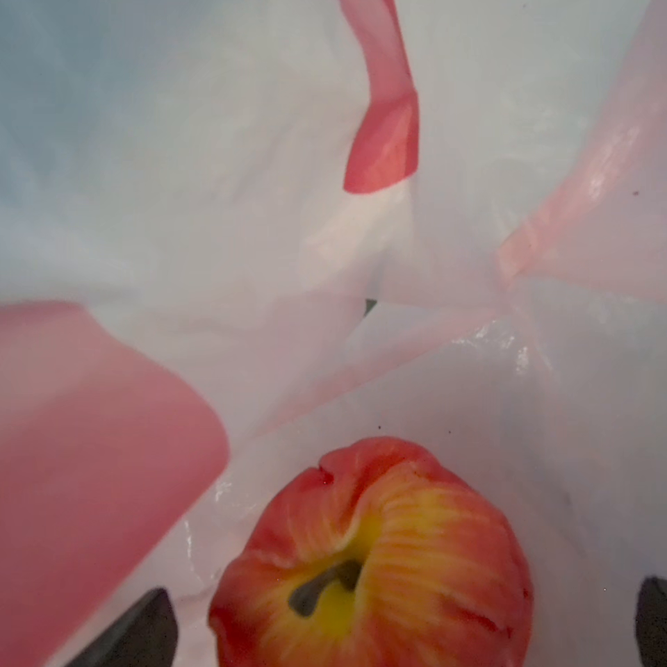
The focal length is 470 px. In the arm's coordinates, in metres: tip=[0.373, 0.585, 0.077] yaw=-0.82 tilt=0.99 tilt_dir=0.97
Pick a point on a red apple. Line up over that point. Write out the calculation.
Red apple: at (419, 645)
Spot straight below the gripper: (395, 607)
Gap right in the picture ≈ 0.005 m
Gap up in the picture ≈ -0.006 m
Picture right, in the arm's axes = (cos(yaw), sin(yaw)) = (cos(-0.82), sin(-0.82)) = (0.682, -0.731)
Picture up, in the arm's axes = (-sin(yaw), cos(yaw)) = (0.731, 0.682)
Move = gap right * picture right + gap up * picture up = 0.005 * (0.682, -0.731) + (-0.006) * (0.731, 0.682) = (-0.001, -0.008) m
Target = tip + move = (0.373, 0.585) + (-0.001, -0.008) = (0.372, 0.577) m
Distance to move = sqrt((-0.001)^2 + (-0.008)^2) = 0.008 m
Lined up to begin with (within 0.02 m)? 0.008 < 0.02, so yes
